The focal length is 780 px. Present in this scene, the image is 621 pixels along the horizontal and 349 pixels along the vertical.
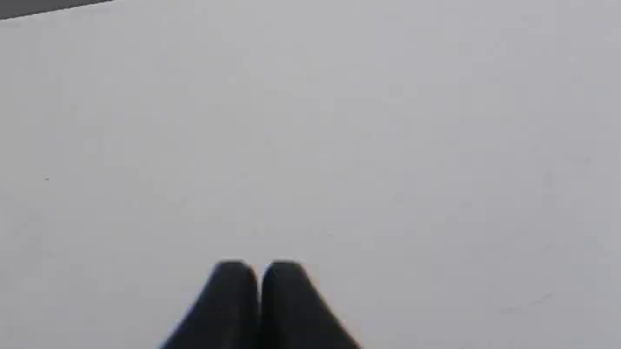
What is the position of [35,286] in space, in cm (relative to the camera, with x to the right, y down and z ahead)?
(-13.8, 5.6, 38.4)

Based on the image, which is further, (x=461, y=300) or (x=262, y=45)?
(x=262, y=45)

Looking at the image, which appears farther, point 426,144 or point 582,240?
point 426,144

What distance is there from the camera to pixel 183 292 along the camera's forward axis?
37.3cm

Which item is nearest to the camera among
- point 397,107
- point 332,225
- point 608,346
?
point 608,346

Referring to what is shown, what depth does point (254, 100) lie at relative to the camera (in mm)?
518

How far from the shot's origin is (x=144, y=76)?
0.559 metres

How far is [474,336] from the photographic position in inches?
13.32

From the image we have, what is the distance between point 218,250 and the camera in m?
0.395

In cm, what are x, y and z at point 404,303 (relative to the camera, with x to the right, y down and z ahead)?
(4.2, 5.8, 35.7)

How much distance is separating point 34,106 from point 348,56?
226 mm

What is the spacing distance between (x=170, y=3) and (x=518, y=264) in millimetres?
414

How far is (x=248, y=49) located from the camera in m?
0.582

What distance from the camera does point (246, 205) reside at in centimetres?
42.4

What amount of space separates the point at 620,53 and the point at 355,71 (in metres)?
0.172

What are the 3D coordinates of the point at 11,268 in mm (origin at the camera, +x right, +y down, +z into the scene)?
(-155, 49, 396)

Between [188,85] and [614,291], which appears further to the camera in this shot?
[188,85]

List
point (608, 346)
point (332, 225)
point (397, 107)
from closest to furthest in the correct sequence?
point (608, 346)
point (332, 225)
point (397, 107)

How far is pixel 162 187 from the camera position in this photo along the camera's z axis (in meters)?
0.445

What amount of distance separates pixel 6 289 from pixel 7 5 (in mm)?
908

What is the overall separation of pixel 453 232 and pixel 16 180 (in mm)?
260

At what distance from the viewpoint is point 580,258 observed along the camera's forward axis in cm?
37.4

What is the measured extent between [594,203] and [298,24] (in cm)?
28.7
